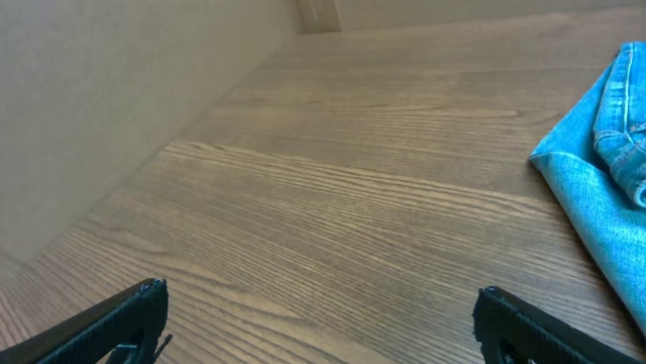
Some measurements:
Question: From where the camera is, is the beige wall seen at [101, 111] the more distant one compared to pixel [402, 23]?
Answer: No

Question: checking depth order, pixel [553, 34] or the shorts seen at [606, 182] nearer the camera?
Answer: The shorts seen at [606, 182]

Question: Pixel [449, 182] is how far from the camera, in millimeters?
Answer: About 300 mm

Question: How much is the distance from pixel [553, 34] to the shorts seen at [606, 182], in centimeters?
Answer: About 30.7 cm

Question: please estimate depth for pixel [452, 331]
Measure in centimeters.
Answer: About 20.9 cm

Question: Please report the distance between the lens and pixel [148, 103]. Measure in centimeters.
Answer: About 49.0 cm

